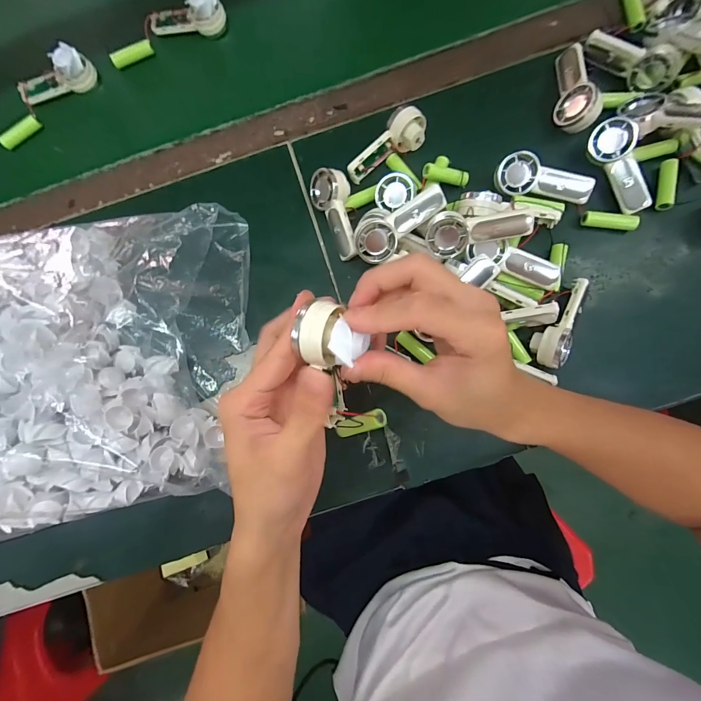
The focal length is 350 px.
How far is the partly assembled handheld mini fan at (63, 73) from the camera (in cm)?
41.6
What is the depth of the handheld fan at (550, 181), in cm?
35.2
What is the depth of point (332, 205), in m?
0.35
